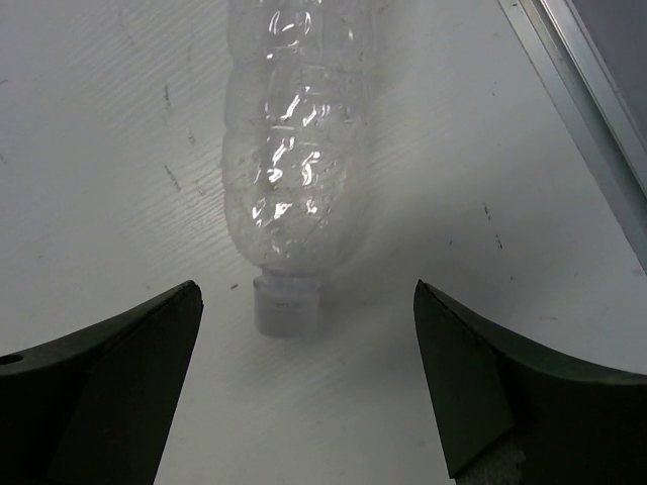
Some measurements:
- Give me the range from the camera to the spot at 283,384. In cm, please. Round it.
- 23 centimeters.
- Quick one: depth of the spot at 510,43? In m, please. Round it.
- It's roughly 0.19 meters from the lens.
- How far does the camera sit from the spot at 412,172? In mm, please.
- 203 millimeters or so.
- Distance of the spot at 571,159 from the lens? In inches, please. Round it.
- I'd estimate 8 inches.
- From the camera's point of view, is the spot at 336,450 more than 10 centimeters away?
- yes
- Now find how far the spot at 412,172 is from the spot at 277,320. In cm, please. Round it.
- Roughly 10 centimeters in a straight line.
